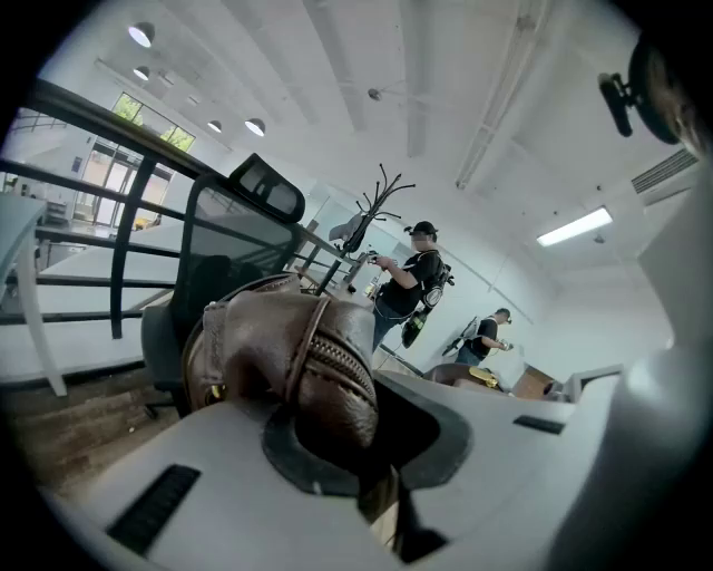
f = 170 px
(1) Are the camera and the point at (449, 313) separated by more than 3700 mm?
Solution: no
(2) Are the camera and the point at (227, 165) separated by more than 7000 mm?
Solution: no
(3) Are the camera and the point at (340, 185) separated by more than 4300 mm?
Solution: no
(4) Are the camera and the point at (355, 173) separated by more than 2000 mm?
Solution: yes
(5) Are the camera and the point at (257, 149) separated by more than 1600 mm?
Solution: yes
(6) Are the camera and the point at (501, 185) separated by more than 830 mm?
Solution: yes
